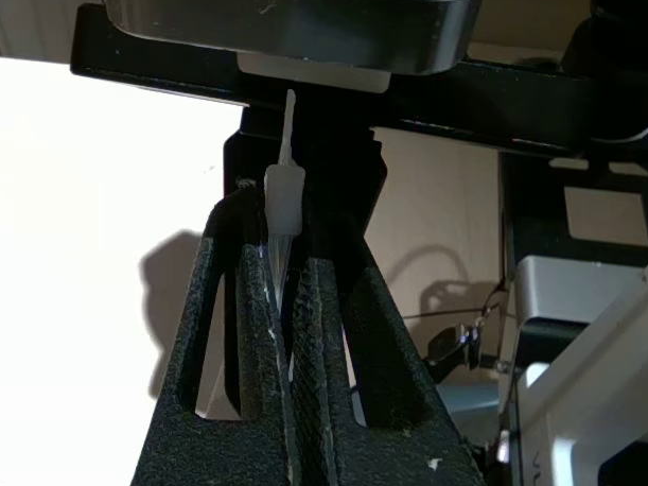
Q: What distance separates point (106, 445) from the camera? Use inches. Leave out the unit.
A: 11.4
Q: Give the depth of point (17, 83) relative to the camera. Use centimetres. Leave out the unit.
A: 39.2
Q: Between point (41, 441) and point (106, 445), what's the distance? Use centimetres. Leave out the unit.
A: 2.8
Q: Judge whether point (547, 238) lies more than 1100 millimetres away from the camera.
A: No.
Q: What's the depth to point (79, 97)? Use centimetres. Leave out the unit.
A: 39.4
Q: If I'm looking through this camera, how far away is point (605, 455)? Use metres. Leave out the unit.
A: 0.441
